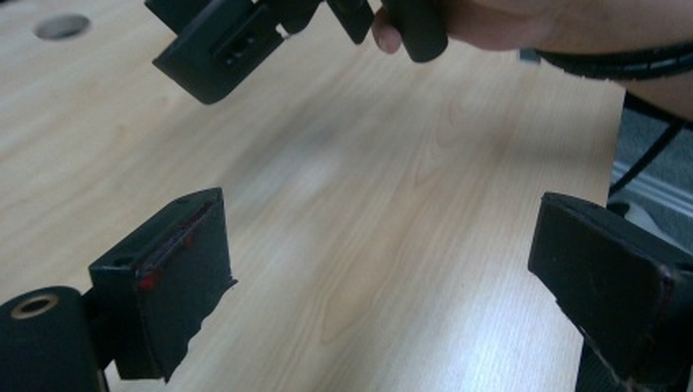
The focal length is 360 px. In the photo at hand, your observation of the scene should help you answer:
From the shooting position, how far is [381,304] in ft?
0.68

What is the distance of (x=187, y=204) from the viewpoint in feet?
0.27

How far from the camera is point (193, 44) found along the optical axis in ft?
0.38

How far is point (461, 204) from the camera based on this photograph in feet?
0.83

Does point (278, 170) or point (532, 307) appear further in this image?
point (278, 170)

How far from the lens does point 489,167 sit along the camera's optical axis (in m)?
0.28

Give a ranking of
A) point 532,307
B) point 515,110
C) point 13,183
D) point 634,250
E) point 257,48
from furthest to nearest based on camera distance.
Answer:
point 515,110 → point 13,183 → point 532,307 → point 257,48 → point 634,250

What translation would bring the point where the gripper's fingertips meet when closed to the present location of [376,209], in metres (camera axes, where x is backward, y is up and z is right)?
(-0.134, -0.002, 0.011)

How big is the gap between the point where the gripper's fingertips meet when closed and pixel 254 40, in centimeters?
7.4

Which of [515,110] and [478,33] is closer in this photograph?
[478,33]

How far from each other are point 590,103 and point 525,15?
0.20 m

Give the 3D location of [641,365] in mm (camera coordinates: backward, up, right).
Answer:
(-64, -30, 53)

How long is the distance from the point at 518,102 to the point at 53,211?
375 mm

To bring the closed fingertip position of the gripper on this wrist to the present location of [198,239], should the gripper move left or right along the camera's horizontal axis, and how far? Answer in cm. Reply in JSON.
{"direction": "left", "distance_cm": 4.2}

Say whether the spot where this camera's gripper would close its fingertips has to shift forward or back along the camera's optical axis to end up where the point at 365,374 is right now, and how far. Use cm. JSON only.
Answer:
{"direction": "forward", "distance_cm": 7.2}

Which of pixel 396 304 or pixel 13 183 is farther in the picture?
pixel 13 183

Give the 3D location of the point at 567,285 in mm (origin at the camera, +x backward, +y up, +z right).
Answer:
(-82, -21, 52)

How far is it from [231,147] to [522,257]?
0.730 ft

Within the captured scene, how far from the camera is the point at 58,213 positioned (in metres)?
0.23

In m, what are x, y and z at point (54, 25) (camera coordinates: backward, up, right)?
(-0.362, 0.176, -0.300)

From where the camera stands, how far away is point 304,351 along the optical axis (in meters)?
0.19

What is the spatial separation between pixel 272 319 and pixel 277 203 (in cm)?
8.0

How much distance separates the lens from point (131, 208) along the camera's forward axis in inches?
9.36

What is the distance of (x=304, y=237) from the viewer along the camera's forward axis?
0.761 feet

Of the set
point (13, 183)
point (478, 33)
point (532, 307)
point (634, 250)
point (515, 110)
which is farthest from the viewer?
point (515, 110)

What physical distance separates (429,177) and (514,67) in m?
0.18

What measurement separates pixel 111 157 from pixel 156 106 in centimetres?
5.9
